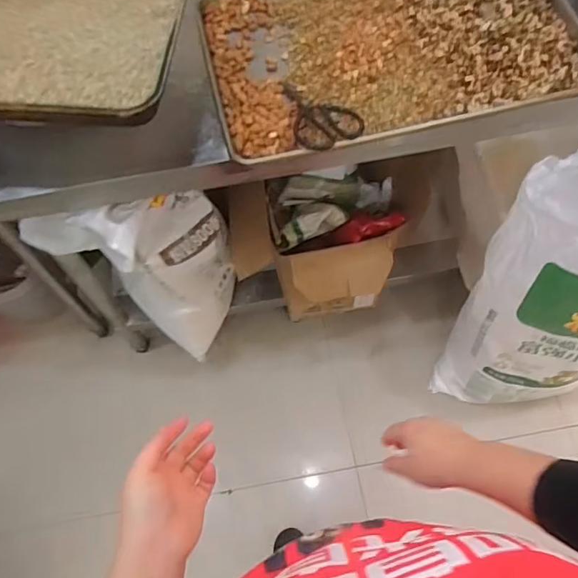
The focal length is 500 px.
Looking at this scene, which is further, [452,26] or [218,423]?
[218,423]

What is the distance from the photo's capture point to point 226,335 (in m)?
1.466

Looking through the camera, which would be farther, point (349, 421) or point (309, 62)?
point (349, 421)

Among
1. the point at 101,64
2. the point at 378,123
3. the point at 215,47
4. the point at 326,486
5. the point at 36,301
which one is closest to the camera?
the point at 101,64

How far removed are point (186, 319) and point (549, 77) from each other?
0.861 meters

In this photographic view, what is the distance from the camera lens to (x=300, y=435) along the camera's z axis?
1.353 m

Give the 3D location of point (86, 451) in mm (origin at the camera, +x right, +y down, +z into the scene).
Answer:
(-585, 472, 1388)

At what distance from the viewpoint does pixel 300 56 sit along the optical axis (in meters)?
0.903

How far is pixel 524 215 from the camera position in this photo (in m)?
0.903

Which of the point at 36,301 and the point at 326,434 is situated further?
the point at 36,301

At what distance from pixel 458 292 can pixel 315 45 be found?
853 millimetres

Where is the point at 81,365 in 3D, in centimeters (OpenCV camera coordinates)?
(-63.0, 23.9, 149.7)

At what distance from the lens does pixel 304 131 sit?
81.6 cm

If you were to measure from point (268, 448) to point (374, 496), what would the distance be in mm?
319

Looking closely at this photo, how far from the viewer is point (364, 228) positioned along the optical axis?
1.091 meters

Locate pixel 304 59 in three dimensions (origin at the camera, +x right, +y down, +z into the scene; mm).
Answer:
(25, -375, 898)

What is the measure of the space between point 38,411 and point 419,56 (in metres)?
1.331

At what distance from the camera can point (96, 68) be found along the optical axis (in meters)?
0.714

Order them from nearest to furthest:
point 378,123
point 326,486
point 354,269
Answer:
point 378,123
point 354,269
point 326,486

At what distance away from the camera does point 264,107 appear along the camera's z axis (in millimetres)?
844

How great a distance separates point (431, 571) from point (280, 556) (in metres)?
0.165

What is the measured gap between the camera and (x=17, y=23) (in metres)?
0.767

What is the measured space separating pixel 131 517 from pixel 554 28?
0.955m
